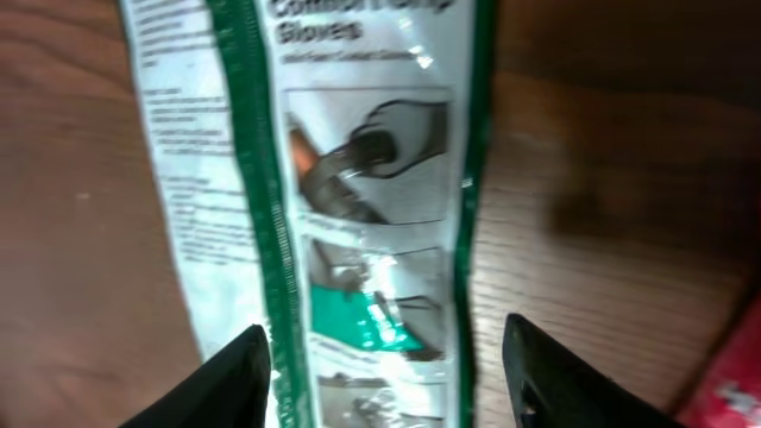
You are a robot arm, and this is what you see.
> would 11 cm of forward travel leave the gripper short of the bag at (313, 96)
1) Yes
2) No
2)
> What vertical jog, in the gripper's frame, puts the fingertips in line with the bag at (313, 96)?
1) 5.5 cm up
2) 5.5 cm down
1)
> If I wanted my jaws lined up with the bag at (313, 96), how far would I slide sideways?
1.9 cm to the left
